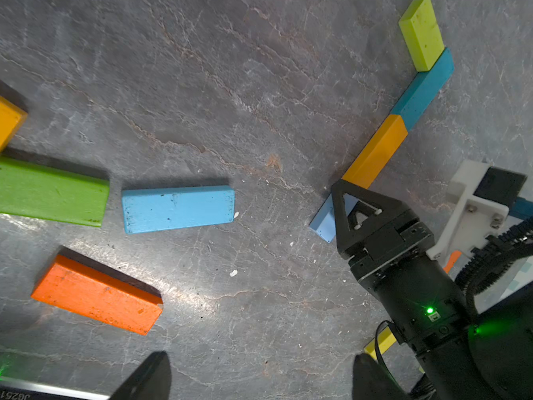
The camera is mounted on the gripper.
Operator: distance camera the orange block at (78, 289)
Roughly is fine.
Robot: Estimated at 0.19 metres.
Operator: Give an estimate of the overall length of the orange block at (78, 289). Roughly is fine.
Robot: Maybe 0.09 metres.
